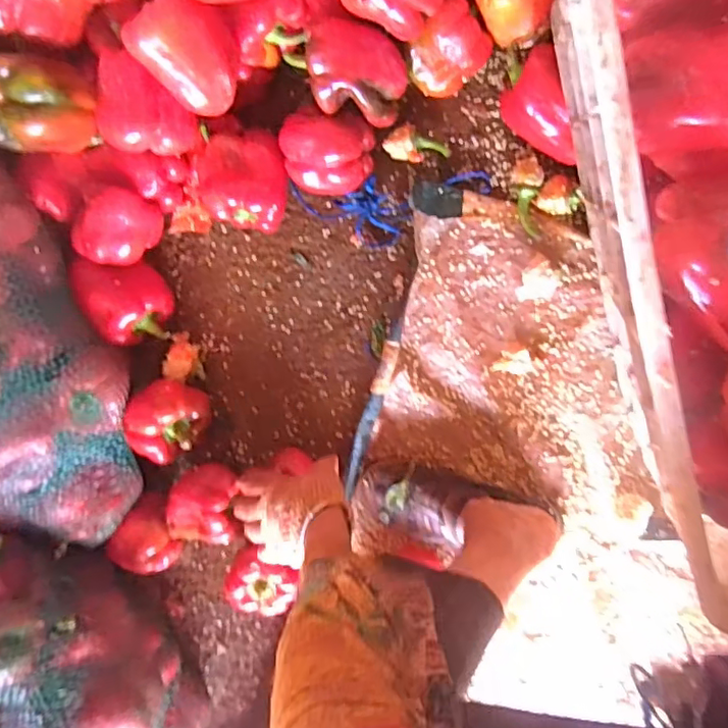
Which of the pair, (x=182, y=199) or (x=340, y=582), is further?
(x=182, y=199)

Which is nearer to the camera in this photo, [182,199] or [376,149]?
[376,149]

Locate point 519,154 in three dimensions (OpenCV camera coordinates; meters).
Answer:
(0.180, -0.241, 0.630)

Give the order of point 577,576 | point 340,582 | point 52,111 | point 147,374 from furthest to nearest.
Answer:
1. point 147,374
2. point 577,576
3. point 52,111
4. point 340,582

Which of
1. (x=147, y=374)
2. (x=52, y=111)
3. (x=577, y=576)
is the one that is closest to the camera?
(x=52, y=111)

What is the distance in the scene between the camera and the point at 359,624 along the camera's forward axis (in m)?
0.415

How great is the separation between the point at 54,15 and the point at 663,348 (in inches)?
26.14

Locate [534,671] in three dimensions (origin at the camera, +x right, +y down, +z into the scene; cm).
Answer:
(21.3, 37.4, 72.1)

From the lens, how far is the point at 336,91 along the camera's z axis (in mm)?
565

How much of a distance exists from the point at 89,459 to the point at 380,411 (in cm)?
32.8

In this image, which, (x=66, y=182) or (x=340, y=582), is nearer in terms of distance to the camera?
(x=340, y=582)

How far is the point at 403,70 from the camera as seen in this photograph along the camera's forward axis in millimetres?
572

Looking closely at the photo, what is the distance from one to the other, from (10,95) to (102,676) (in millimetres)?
605

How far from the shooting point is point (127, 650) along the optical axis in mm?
707

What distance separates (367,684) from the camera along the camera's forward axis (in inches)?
14.35

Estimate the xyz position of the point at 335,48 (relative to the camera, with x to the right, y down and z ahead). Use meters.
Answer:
(-0.026, -0.313, 0.554)

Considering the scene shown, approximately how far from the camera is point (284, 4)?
58.8 cm

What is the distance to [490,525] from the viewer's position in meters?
0.616

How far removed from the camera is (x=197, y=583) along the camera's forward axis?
0.816 meters

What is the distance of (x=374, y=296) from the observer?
70.0 centimetres

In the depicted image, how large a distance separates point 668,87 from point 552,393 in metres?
0.396

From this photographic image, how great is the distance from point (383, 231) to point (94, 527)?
469 mm

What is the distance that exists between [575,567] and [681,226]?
472mm
